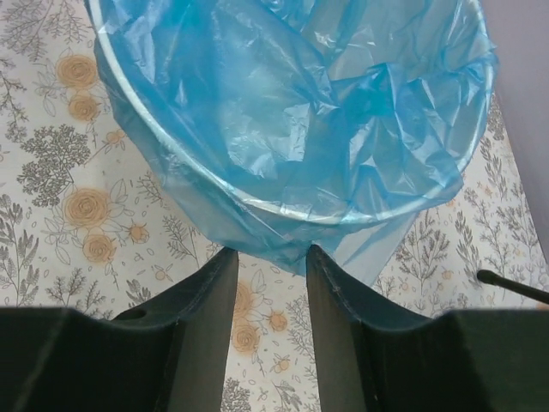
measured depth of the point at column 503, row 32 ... 51.8 centimeters.
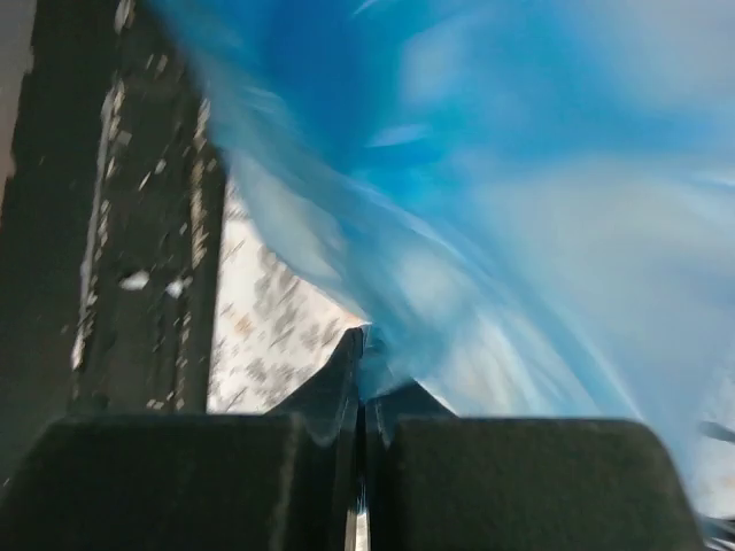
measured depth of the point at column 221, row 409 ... 33.5 centimeters.
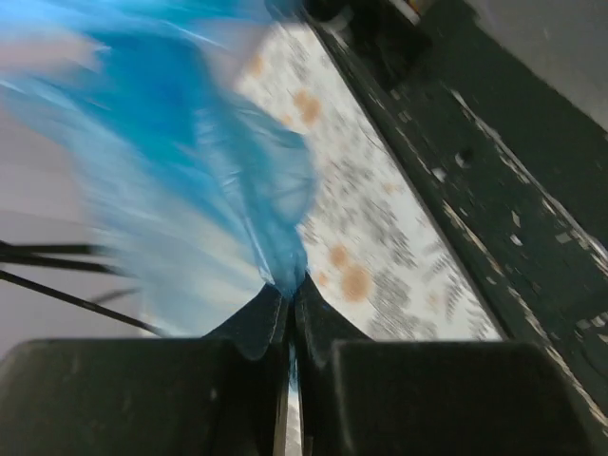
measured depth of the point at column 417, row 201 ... 37.4 centimeters.
